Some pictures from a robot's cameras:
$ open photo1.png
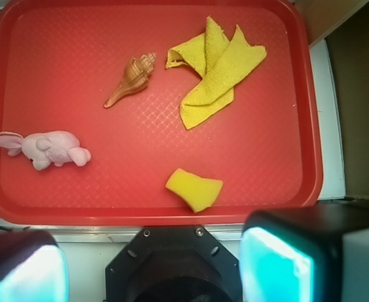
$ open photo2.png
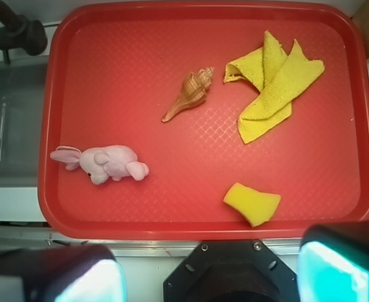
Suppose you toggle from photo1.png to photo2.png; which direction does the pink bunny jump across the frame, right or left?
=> right
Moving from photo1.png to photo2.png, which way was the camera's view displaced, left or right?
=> left
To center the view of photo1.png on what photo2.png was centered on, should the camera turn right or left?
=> left
